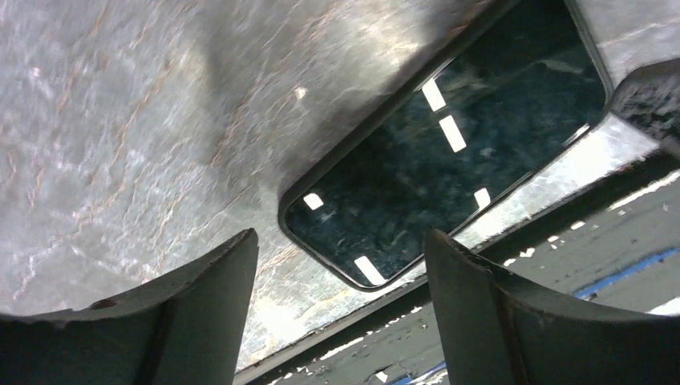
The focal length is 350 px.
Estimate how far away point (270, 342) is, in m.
0.21
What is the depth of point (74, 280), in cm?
16.9
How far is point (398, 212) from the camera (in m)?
0.16
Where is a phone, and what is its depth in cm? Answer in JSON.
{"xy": [473, 130], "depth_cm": 14.9}
